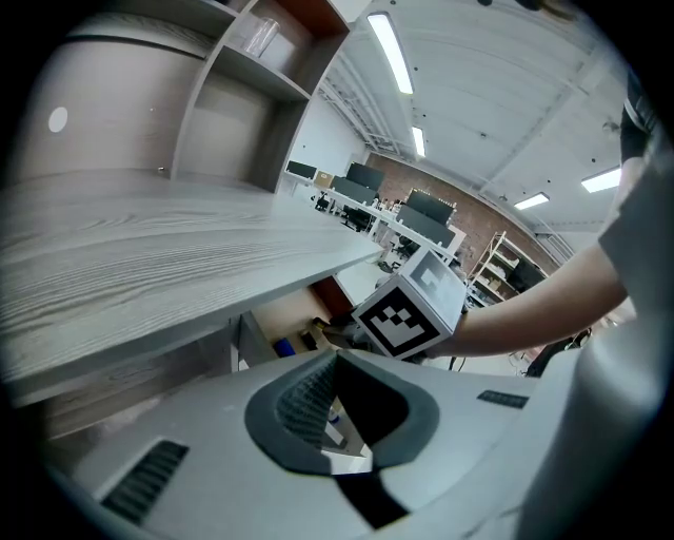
<question>How far is pixel (367,193) from where the picture was taken?
A: 221.3 centimetres
B: 475.0 centimetres
C: 1019.5 centimetres</question>
<answer>A: 221.3 centimetres</answer>
<question>What's the depth to pixel (395,354)?
A: 6.5 centimetres
B: 12.9 centimetres</question>
<answer>B: 12.9 centimetres</answer>
<question>What is the distance between pixel (374,176) and pixel (248,335), measured point to point?
A: 534.3 centimetres
B: 257.2 centimetres
C: 2306.7 centimetres
D: 1110.2 centimetres</question>
<answer>B: 257.2 centimetres</answer>
<question>Guess how far pixel (253,251) is from the lens.
A: 20.0 centimetres
B: 12.2 centimetres</question>
<answer>B: 12.2 centimetres</answer>
<question>What is the distance between the camera and pixel (374,176)?
A: 134.9 centimetres
B: 355.0 centimetres
C: 218.8 centimetres
D: 576.0 centimetres</question>
<answer>C: 218.8 centimetres</answer>
